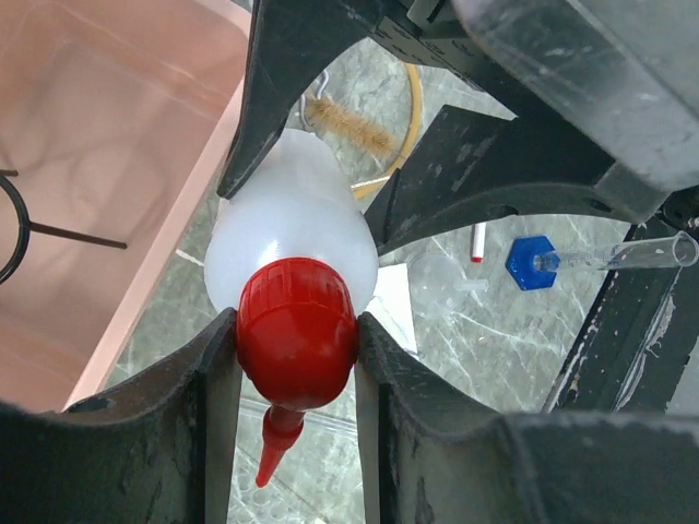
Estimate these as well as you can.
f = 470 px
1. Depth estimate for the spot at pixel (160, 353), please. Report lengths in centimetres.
approximately 39.5cm
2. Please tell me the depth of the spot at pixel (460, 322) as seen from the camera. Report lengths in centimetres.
approximately 45.4cm
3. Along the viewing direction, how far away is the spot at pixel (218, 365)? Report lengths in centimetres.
approximately 10.4cm
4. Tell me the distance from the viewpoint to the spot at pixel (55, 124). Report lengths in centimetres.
approximately 38.1cm
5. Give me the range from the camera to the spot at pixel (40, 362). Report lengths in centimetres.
approximately 34.2cm
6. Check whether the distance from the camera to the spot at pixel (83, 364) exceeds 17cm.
yes
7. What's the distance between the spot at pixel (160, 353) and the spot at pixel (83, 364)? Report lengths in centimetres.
approximately 6.2cm
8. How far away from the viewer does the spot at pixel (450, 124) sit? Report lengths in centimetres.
approximately 17.9cm
